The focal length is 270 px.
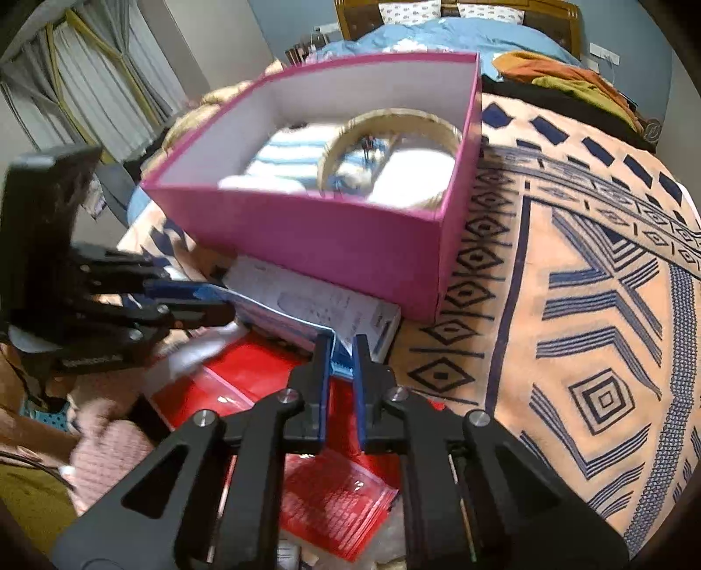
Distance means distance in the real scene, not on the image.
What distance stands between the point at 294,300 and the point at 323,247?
5.8 cm

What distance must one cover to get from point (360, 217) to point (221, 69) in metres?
2.65

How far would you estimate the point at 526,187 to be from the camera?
203 mm

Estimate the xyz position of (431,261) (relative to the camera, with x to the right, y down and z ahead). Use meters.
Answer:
(0.039, -0.006, 0.109)

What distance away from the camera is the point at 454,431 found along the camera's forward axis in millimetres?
64

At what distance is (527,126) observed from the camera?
0.826 ft

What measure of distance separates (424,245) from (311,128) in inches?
11.87

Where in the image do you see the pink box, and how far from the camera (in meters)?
(307, 237), 0.145 meters

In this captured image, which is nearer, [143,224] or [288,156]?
[288,156]

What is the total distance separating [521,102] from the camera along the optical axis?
0.973ft

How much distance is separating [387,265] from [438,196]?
0.10m

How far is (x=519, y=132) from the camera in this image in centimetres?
24.9

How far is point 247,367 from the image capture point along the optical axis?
0.16 m

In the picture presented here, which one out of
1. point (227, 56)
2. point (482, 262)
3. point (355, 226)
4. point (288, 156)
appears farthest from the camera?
point (227, 56)

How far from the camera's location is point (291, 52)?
5.626ft

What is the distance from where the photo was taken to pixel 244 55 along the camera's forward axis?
181.0 cm

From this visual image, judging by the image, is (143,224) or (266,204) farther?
(143,224)

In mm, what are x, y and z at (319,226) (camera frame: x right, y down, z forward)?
(-10, -23, 129)
